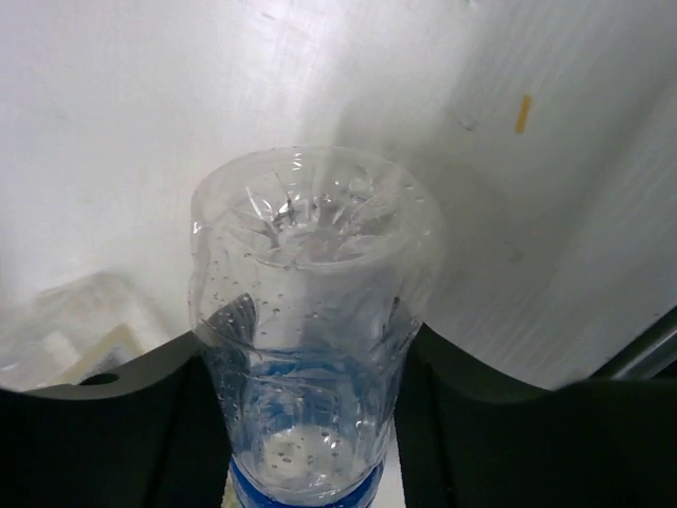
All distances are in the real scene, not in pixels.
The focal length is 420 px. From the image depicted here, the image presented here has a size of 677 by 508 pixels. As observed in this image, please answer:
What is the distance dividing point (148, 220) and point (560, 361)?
0.602 ft

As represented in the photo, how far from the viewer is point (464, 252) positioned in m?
0.150

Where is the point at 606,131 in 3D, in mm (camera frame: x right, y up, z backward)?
(77, 37, -118)

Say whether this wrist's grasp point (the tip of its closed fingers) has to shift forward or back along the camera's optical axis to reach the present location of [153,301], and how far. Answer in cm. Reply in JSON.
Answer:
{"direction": "forward", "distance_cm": 6.2}

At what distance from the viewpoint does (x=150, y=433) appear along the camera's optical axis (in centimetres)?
6.7

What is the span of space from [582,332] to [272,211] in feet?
0.400

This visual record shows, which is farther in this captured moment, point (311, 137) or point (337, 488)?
point (311, 137)

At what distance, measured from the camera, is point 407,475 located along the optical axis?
0.345 ft

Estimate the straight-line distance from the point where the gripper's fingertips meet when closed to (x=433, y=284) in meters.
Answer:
0.044

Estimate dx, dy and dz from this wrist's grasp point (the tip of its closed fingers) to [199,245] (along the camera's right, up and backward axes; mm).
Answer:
(-53, 23, -27)

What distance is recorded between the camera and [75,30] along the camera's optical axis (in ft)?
0.488

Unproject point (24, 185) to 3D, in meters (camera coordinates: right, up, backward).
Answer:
(-0.151, 0.036, -0.196)

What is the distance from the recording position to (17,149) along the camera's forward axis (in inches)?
7.32

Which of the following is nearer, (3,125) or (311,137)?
(311,137)

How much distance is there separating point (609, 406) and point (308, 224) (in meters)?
0.113

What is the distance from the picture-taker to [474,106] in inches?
4.92

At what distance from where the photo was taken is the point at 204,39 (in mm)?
137

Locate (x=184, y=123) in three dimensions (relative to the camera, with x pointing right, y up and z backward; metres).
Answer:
(-0.058, 0.052, -0.156)

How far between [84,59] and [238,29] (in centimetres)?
6.7

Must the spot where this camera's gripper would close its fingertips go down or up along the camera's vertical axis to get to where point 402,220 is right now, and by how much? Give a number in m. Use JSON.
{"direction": "up", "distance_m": 0.030}

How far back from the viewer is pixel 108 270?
210 millimetres

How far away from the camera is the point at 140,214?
0.607ft

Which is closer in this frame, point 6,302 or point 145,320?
point 145,320

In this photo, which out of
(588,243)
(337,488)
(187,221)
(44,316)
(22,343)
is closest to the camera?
(337,488)

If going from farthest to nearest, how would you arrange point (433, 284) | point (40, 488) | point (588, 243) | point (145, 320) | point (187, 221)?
point (145, 320) → point (187, 221) → point (433, 284) → point (588, 243) → point (40, 488)

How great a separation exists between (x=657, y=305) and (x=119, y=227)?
0.220m

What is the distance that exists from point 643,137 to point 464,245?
6.0 centimetres
